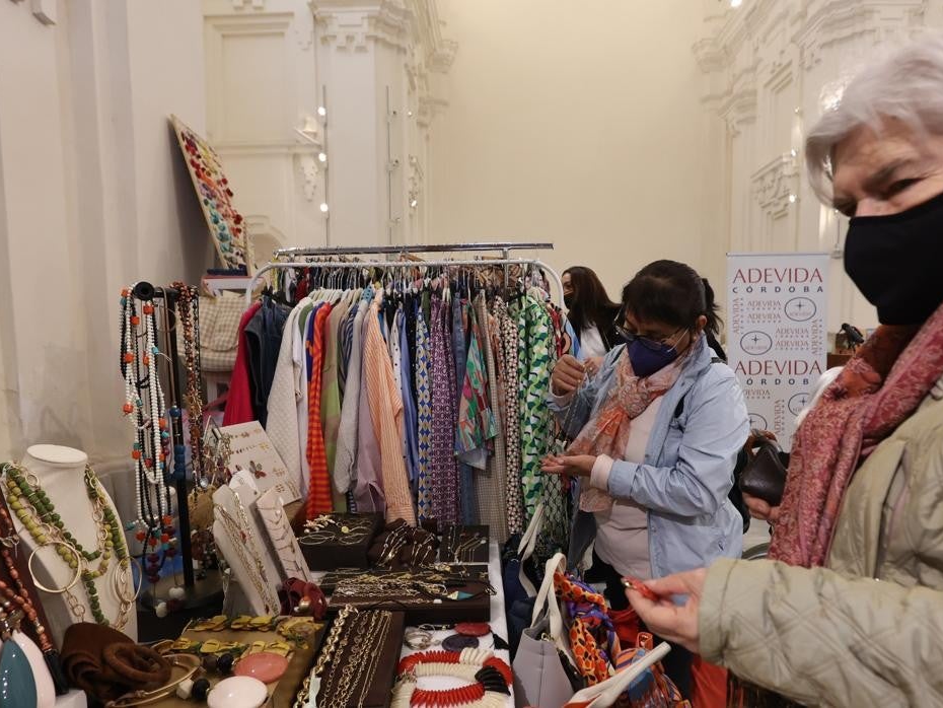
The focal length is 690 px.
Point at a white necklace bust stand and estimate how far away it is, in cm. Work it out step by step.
Location: (84, 531)
Opposite edges: (47, 444), (132, 640)
Span in the image = √((132 − 47)² + (640 − 444)²) = 214 px
Real span ≈ 29.2 cm
Distance from the camera = focal length × real span ÷ span in the image = 690 × 29.2 ÷ 214 = 94.1 cm
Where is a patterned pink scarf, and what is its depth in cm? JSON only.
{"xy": [890, 391], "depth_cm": 60.9}
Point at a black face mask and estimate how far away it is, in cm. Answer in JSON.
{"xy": [922, 251], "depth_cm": 59.6}
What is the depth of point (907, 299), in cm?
62.5
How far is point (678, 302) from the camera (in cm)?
111.7
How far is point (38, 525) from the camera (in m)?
0.87
